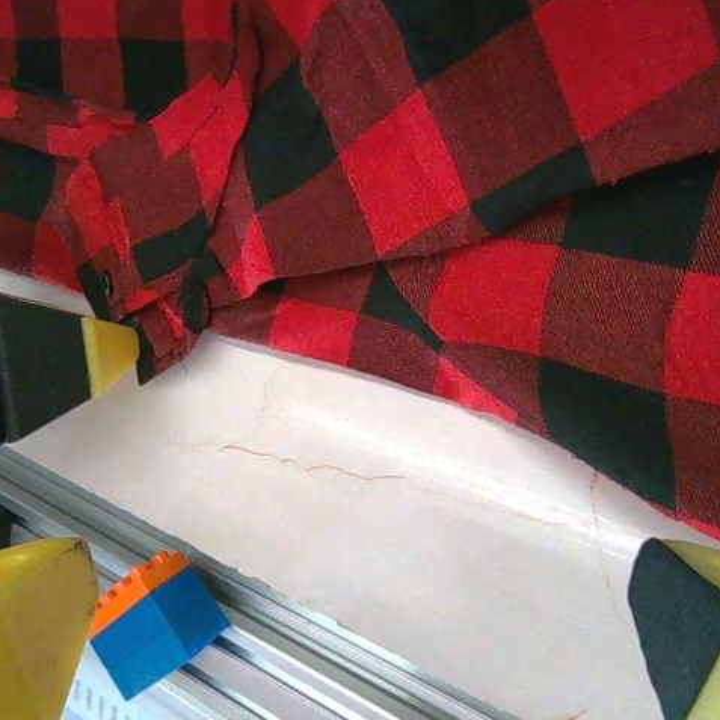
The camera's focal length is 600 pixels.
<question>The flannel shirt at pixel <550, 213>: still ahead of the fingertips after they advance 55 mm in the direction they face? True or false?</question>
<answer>true</answer>
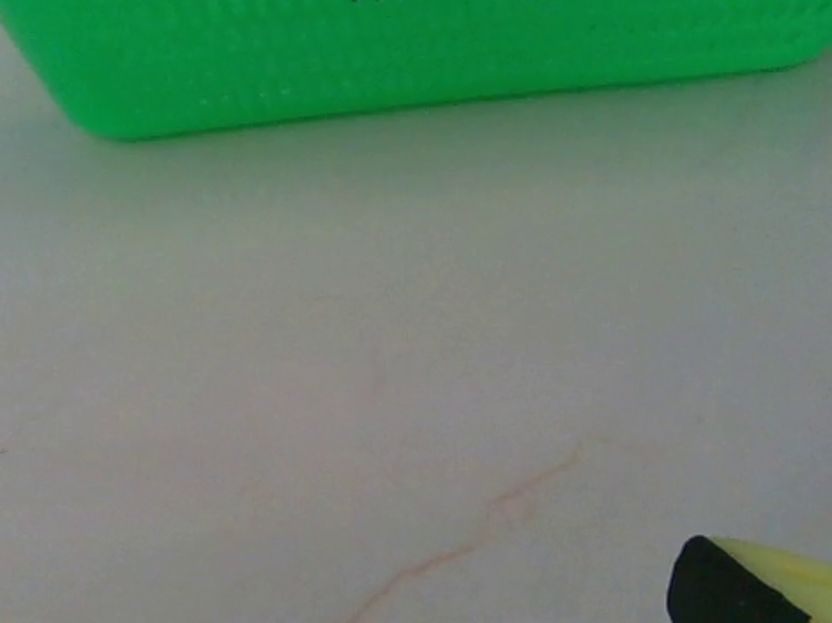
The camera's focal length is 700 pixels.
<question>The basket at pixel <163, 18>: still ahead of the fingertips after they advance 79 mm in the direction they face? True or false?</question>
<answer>true</answer>
